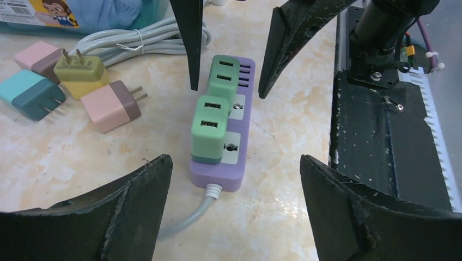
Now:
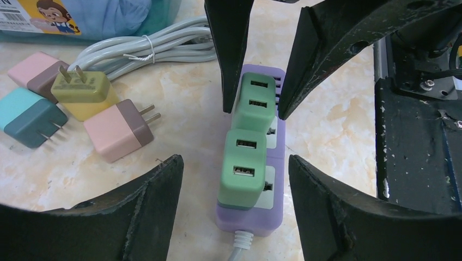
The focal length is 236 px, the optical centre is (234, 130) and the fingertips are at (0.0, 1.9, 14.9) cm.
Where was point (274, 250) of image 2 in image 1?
[240, 202]
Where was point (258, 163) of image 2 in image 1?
[221, 120]
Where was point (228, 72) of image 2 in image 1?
[190, 51]
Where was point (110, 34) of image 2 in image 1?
[105, 28]
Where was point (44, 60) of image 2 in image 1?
[46, 47]
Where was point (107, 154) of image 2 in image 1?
[101, 123]
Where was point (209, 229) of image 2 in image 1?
[186, 186]
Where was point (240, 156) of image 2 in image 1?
[207, 114]
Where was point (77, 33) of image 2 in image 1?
[75, 26]
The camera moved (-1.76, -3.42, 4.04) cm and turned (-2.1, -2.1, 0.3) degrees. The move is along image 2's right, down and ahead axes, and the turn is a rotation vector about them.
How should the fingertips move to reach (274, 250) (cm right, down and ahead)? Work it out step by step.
Same point in image 1: (240, 202)
Lens distortion: small
Without the rotation = (240, 202) rotated by (2.1, 2.1, -0.3) degrees = (249, 193)
Parallax in y = 193 - 250 = -57 px
Pixels from centre = 193 - 130 = 63 px
Depth = (focal length × move down - pixels from centre × move ahead) / parallax = (236 × (-3.42) - 63 × 4.04) / (-57) = (-807.12 - 254.52) / (-57) = -1061.64 / (-57) = 18.6 cm
Right of the camera = (x - centre x) × depth / focal length = (274 - 234) × 18.6 / 236 = 3.2 cm
Down from the camera = (y - centre y) × depth / focal length = (250 - 130) × 18.6 / 236 = 9.5 cm
Offset = (right, down, depth) - fingertips = (3.2, 9.5, 18.6) - (0.0, 1.9, 14.9) = (3.2, 7.6, 3.7) cm
Between the fingers? no
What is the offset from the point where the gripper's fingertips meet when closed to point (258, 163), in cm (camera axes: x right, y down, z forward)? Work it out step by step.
Same point in image 1: (221, 120)
Lens distortion: small
Without the rotation = (221, 120) rotated by (2.1, 2.1, -0.3) degrees = (230, 111)
Parallax in y = 111 - 163 = -52 px
Pixels from centre = 111 - 130 = -19 px
Depth = (focal length × move down - pixels from centre × move ahead) / parallax = (236 × (-3.42) - (-19) × 4.04) / (-52) = (-807.12 - (-76.76)) / (-52) = -730.36 / (-52) = 14.0 cm
Right of the camera = (x - centre x) × depth / focal length = (258 - 234) × 14.0 / 236 = 1.4 cm
Down from the camera = (y - centre y) × depth / focal length = (163 - 130) × 14.0 / 236 = 2.0 cm
Offset = (right, down, depth) - fingertips = (1.4, 2.0, 14.0) - (0.0, 1.9, 14.9) = (1.4, 0.1, -0.9) cm
Between the fingers? yes
